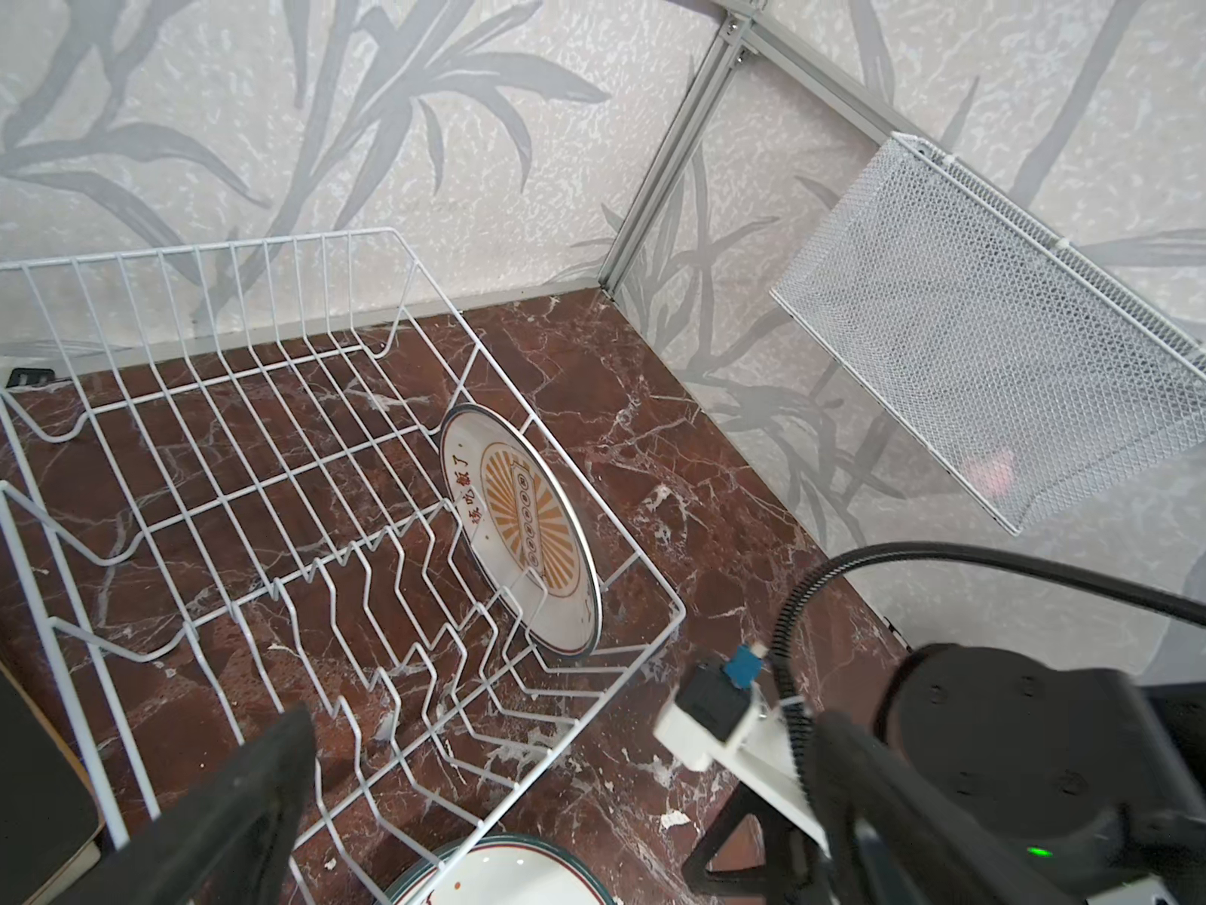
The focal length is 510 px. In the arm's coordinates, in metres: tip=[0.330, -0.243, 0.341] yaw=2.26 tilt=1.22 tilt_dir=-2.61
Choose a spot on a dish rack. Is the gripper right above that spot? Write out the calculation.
Dish rack: pixel (233, 529)
Where the gripper would land: (357, 876)
Error right in the picture ≈ -0.146 m
Error up in the picture ≈ 0.205 m
Picture right, in the arm's axes = (cos(yaw), sin(yaw)) = (cos(2.26), sin(2.26)) = (-0.636, 0.772)
Picture up, in the arm's axes = (-sin(yaw), cos(yaw)) = (-0.772, -0.636)
Move = error right × picture right + error up × picture up = -0.146 × (-0.636, 0.772) + 0.205 × (-0.772, -0.636) = (-0.065, -0.243) m
New position = tip + move = (0.330, -0.243) + (-0.065, -0.243) = (0.265, -0.486) m
Distance to move = √((-0.065)² + (-0.243)²) = 0.252 m
Lined up (within 0.02 m)? 0.252 ≥ 0.02, so no
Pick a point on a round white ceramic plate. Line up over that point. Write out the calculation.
Round white ceramic plate: pixel (514, 510)
Where the gripper would land: (357, 876)
Error right in the picture ≈ 0.056 m
Error up in the picture ≈ 0.204 m
Picture right, in the arm's axes = (cos(yaw), sin(yaw)) = (cos(2.26), sin(2.26)) = (-0.636, 0.772)
Picture up, in the arm's axes = (-sin(yaw), cos(yaw)) = (-0.772, -0.636)
Move = error right × picture right + error up × picture up = 0.056 × (-0.636, 0.772) + 0.204 × (-0.772, -0.636) = (-0.193, -0.087) m
New position = tip + move = (0.330, -0.243) + (-0.193, -0.087) = (0.137, -0.330) m
Distance to move = √((-0.193)² + (-0.087)²) = 0.212 m
Lined up to begin with (within 0.02 m)? 0.212 ≥ 0.02, so no
